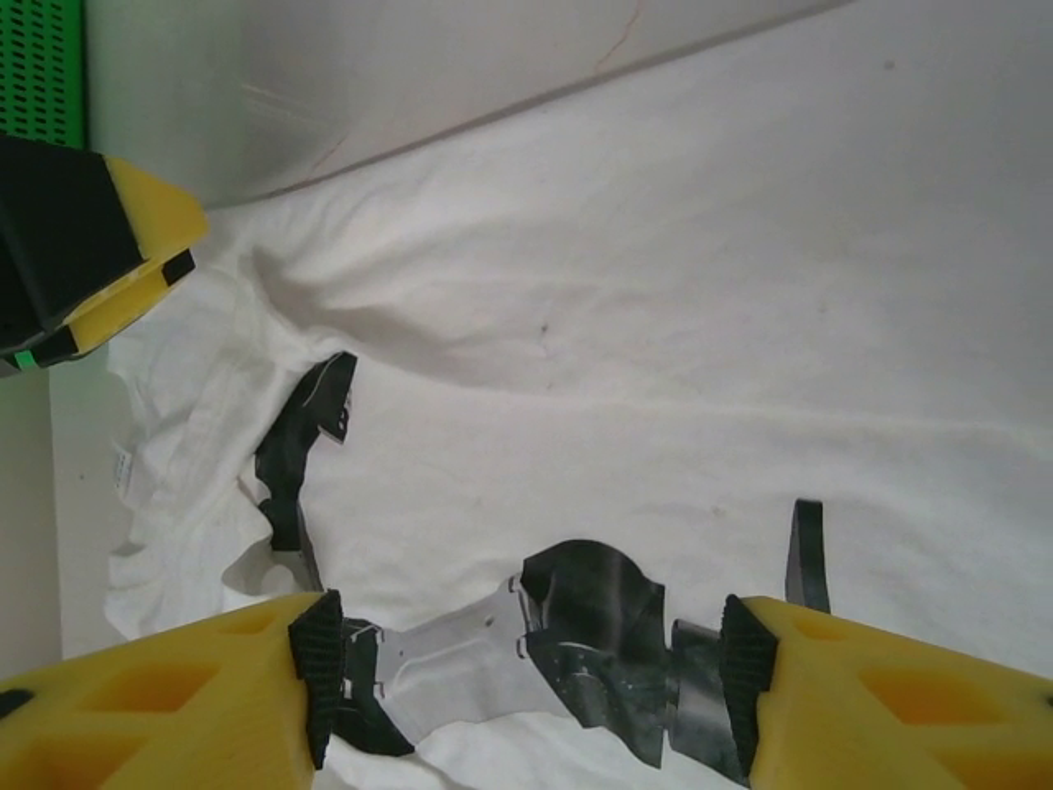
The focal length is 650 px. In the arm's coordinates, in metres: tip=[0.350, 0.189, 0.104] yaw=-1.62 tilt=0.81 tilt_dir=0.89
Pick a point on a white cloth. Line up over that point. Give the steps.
White cloth: at (729, 283)
Going straight down, the gripper lands at: (755, 526)
Error right in the image ≈ -0.007 m
Error up in the image ≈ 0.061 m
Image right, in the arm's axes = (cos(yaw), sin(yaw)) = (cos(-1.62), sin(-1.62)) = (-0.049, -0.999)
Image up, in the arm's axes = (-sin(yaw), cos(yaw)) = (0.999, -0.049)
Move = error right × image right + error up × image up = -0.007 × (-0.049, -0.999) + 0.061 × (0.999, -0.049) = (0.061, 0.004) m
Target = tip + move = (0.350, 0.189) + (0.061, 0.004) = (0.411, 0.193) m
Length of the move = √(0.061² + 0.004²) = 0.061 m
Lined up before moving (within 0.02 m)? 0.061 ≥ 0.02, so no
